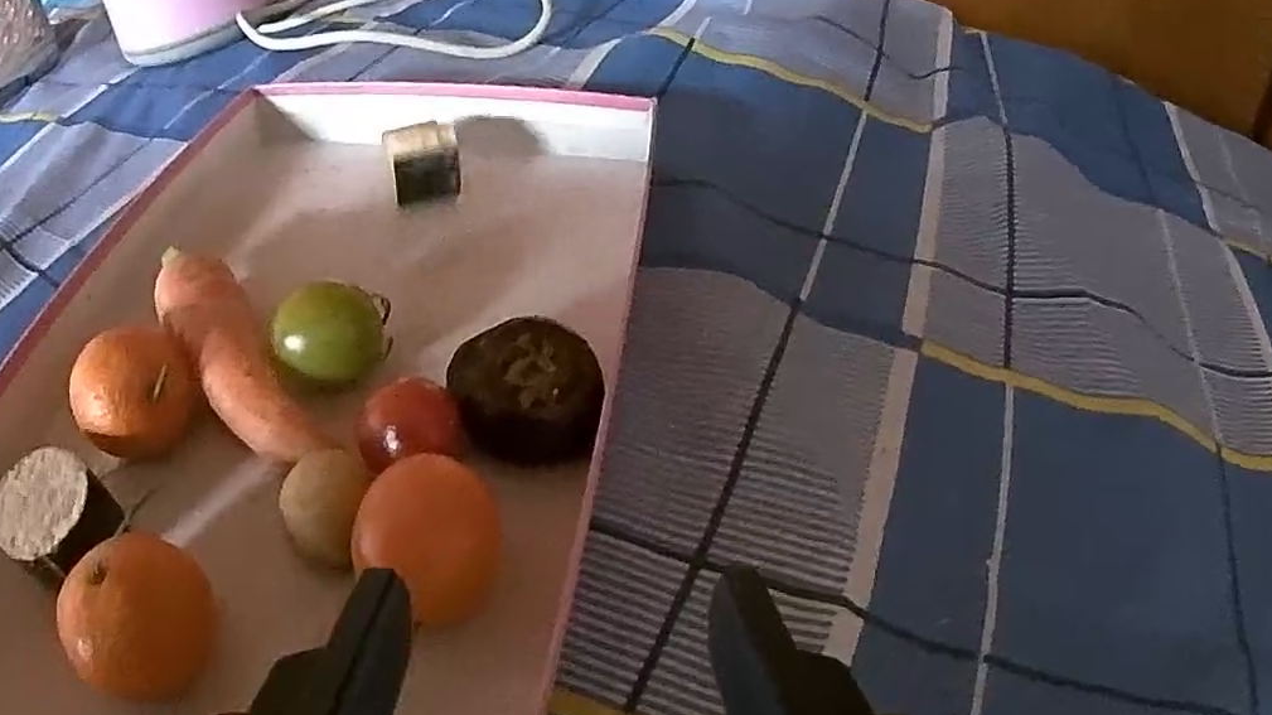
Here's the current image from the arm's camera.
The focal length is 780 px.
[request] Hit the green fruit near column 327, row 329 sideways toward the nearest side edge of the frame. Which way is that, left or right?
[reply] left
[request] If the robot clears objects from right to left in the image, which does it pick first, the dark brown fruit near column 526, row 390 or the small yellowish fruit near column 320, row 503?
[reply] the dark brown fruit
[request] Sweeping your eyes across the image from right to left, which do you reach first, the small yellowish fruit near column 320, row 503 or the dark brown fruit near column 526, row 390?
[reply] the dark brown fruit
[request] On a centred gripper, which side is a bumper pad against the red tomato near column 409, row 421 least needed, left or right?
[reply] right
